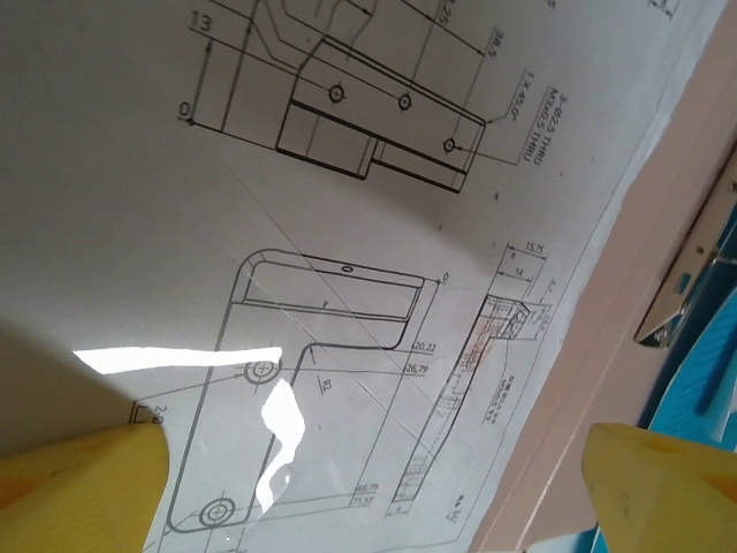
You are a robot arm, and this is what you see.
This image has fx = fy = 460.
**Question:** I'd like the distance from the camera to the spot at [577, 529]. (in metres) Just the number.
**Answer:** 0.236

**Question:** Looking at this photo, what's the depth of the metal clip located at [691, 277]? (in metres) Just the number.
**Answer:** 0.172

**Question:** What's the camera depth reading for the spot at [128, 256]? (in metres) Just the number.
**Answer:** 0.076

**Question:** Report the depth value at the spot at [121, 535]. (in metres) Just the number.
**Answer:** 0.079

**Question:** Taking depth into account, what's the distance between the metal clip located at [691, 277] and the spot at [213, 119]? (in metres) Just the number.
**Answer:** 0.180

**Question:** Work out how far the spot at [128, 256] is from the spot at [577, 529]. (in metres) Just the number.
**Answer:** 0.257

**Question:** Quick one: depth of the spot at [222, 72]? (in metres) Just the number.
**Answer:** 0.072

